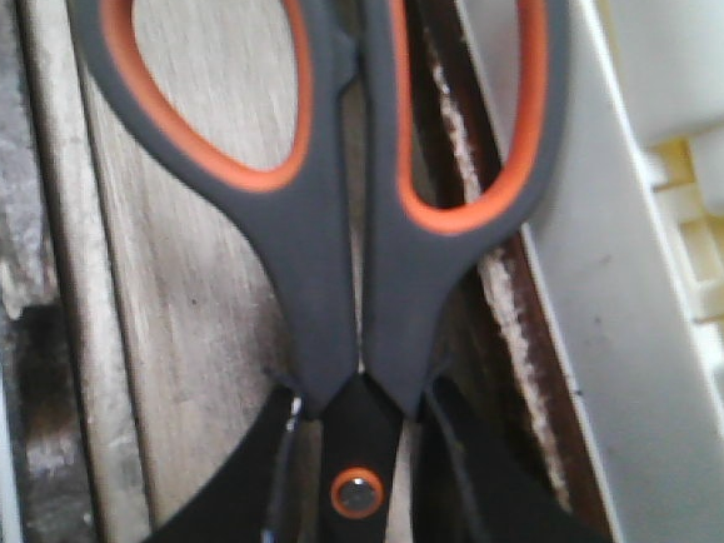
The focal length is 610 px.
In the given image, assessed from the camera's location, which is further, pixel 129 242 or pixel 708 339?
pixel 129 242

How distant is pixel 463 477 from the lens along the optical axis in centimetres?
8.2

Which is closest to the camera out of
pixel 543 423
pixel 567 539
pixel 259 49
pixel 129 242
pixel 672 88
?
pixel 567 539

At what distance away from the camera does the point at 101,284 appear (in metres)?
0.129

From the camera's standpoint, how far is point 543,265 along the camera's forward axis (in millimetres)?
113

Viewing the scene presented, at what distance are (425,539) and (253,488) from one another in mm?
38

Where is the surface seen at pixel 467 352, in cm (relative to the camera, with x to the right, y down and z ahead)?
(2.2, 1.7, 13.0)

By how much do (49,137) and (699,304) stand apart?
0.414 ft

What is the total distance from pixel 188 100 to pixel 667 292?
0.146 m

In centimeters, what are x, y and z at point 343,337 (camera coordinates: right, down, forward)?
(-0.3, 1.1, 10.1)

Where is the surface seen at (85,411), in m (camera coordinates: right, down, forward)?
(-0.054, 0.027, 0.121)

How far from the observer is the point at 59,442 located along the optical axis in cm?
10.7

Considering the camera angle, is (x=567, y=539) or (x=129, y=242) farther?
(x=129, y=242)

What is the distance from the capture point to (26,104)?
11.4 centimetres

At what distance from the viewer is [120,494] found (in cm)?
12.0

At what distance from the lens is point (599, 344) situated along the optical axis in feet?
0.344

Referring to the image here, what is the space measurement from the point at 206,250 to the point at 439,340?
8.2 centimetres

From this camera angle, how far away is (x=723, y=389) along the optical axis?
89mm

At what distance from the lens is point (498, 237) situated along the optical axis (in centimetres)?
10.3

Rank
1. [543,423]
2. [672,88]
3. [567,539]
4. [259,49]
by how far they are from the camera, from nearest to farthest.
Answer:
[567,539] → [672,88] → [543,423] → [259,49]

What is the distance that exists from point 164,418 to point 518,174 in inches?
4.44

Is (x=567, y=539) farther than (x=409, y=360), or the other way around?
(x=409, y=360)

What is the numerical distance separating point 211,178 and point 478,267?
2.05 inches
